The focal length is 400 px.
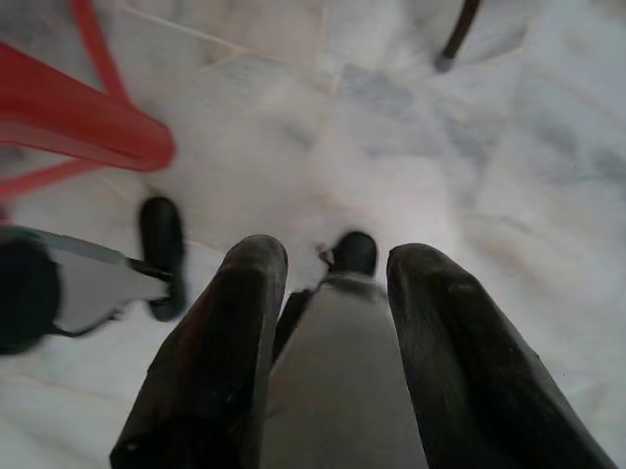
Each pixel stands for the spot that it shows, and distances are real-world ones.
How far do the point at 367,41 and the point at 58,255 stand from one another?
506 millimetres

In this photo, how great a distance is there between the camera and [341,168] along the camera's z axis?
2.025ft

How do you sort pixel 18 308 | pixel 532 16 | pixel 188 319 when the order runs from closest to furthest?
pixel 188 319 → pixel 18 308 → pixel 532 16

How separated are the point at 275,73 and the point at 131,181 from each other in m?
0.280

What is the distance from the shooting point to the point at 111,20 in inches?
23.50

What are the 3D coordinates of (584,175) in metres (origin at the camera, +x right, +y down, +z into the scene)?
(0.429, -0.084, 0.614)

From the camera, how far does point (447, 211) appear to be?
62.1 cm

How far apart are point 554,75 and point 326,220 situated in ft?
1.349

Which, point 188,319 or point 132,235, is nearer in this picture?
point 188,319

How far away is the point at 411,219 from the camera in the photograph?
62.3 cm

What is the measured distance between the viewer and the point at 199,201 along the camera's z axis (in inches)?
24.60

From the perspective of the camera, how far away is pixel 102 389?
2.176 ft

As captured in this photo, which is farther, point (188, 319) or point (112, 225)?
point (112, 225)

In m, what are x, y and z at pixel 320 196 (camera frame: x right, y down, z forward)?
(0.015, -0.051, 0.622)

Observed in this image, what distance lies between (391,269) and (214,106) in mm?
574

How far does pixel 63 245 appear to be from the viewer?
0.318 metres

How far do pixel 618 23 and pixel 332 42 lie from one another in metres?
0.429

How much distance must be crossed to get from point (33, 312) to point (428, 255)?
30.8cm

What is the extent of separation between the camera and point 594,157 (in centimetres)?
61.2

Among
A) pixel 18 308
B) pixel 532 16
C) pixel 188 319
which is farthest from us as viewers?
pixel 532 16

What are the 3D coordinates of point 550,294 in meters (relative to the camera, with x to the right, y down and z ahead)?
(0.385, 0.106, 0.632)

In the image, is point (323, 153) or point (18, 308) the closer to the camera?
point (18, 308)

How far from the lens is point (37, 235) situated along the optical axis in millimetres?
303
